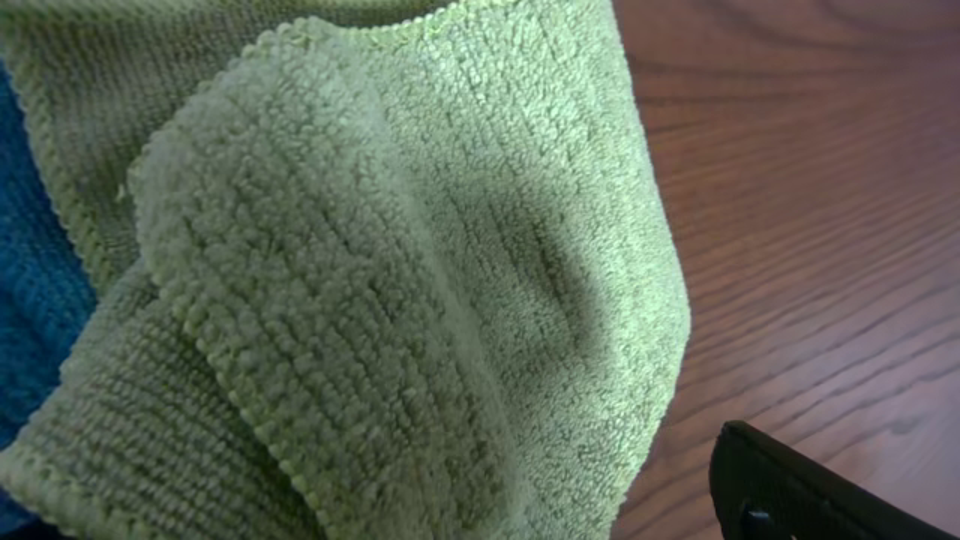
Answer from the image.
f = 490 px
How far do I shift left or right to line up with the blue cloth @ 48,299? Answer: Left by 7.8 cm
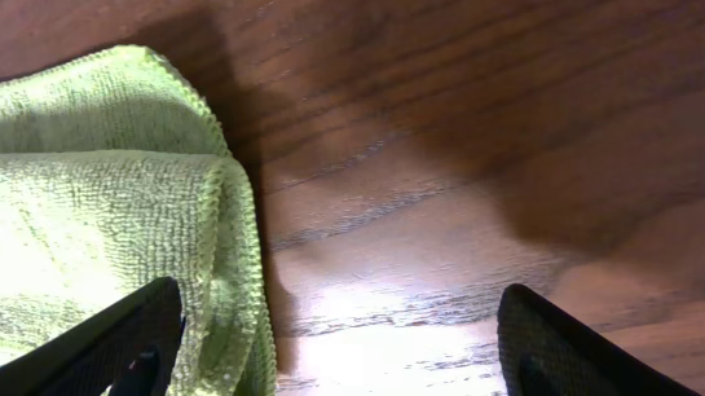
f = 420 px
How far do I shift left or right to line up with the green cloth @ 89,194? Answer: Left by 6.8 cm
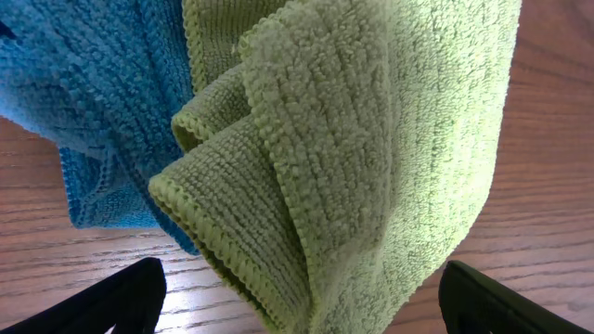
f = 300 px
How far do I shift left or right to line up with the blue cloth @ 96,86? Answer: Left by 5.4 cm
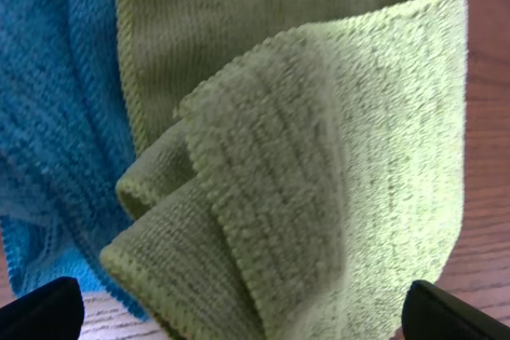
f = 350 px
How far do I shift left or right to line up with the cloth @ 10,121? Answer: Left by 6.1 cm
